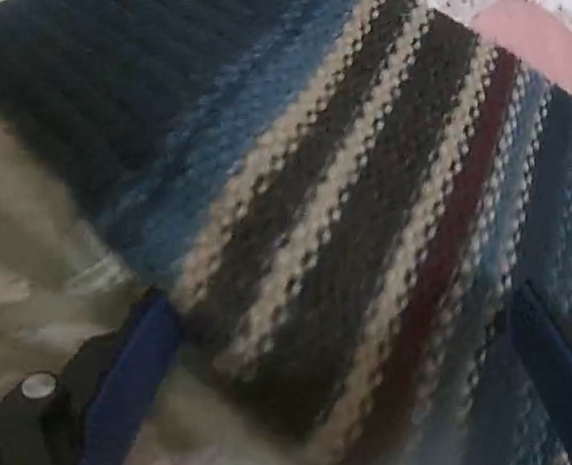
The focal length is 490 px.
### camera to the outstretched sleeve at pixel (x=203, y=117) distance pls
Roughly 123 mm from the viewpoint.

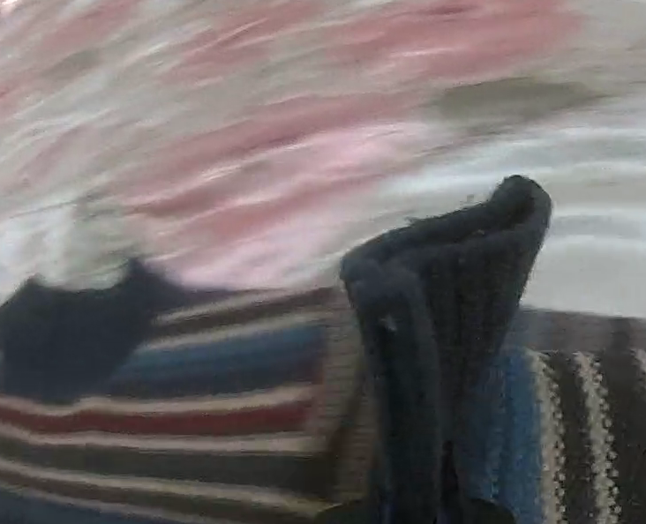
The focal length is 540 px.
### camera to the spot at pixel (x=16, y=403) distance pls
Roughly 327 mm from the viewpoint.

